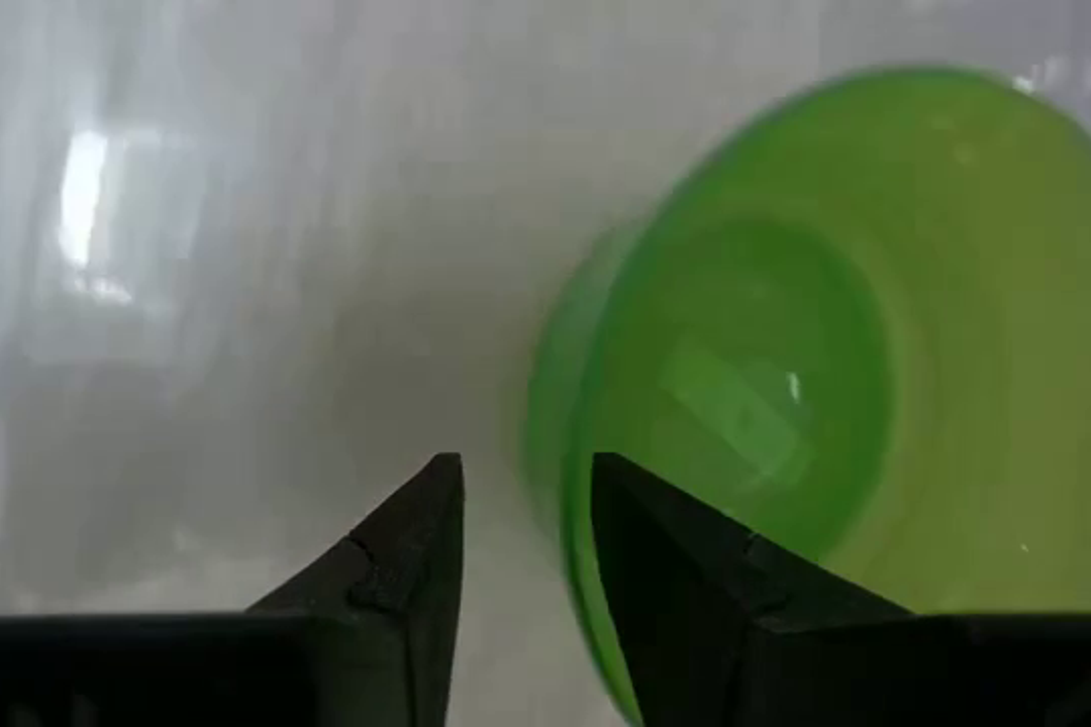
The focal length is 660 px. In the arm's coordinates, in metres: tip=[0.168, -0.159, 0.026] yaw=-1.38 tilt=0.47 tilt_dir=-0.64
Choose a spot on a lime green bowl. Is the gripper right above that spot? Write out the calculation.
Lime green bowl: at (827, 384)
Going straight down, the gripper lands at: (454, 449)
Offset right in the picture ≈ 0.093 m
Offset up in the picture ≈ 0.014 m
Picture right, in the arm's axes = (cos(yaw), sin(yaw)) = (cos(-1.38), sin(-1.38)) = (0.190, -0.982)
Picture up, in the arm's axes = (-sin(yaw), cos(yaw)) = (0.982, 0.190)
Move = offset right × picture right + offset up × picture up = 0.093 × (0.190, -0.982) + 0.014 × (0.982, 0.190) = (0.031, -0.089) m
Target = tip + move = (0.168, -0.159) + (0.031, -0.089) = (0.199, -0.248) m
Distance to move = √(0.031² + (-0.089)²) = 0.094 m
Lined up (within 0.02 m)? 0.094 ≥ 0.02, so no
